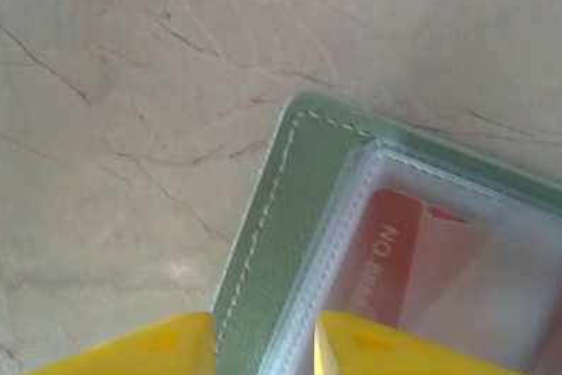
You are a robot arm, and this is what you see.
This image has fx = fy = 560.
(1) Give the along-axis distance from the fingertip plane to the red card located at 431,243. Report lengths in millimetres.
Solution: 16 mm
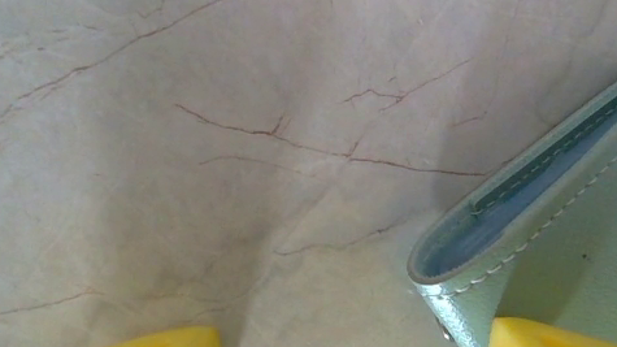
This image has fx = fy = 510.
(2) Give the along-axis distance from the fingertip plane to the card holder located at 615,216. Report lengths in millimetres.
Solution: 12 mm
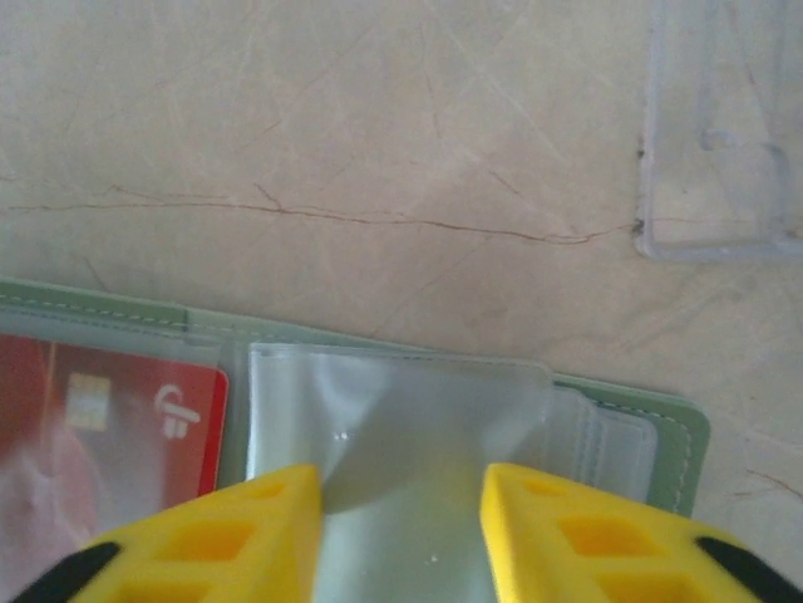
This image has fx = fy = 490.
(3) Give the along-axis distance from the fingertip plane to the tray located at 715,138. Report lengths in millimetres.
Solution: 24 mm
